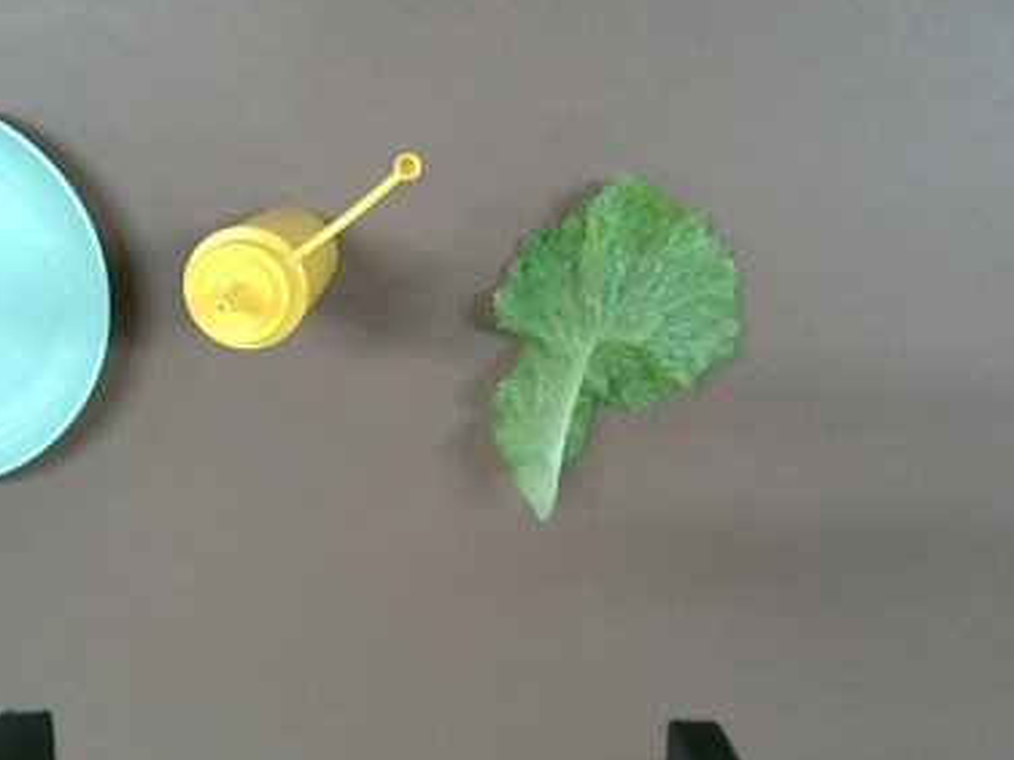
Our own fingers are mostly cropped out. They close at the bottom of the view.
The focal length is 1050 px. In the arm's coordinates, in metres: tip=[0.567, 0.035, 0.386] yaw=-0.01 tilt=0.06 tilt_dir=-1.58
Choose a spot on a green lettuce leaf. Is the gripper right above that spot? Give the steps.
Green lettuce leaf: pixel (621, 303)
Going straight down, the gripper lands at: (410, 346)
Gap right in the image ≈ 0.107 m
Gap up in the image ≈ 0.023 m
Image right, in the arm's axes = (cos(yaw), sin(yaw)) = (cos(-0.01), sin(-0.01)) = (1.000, -0.010)
Image up, in the arm's axes = (-sin(yaw), cos(yaw)) = (0.010, 1.000)
Move = gap right × image right + gap up × image up = 0.107 × (1.000, -0.010) + 0.023 × (0.010, 1.000) = (0.107, 0.022) m
Goal = tip + move = (0.567, 0.035) + (0.107, 0.022) = (0.674, 0.057) m
Distance to move = √(0.107² + 0.022²) = 0.109 m
Lined up (within 0.02 m)? 0.109 ≥ 0.02, so no
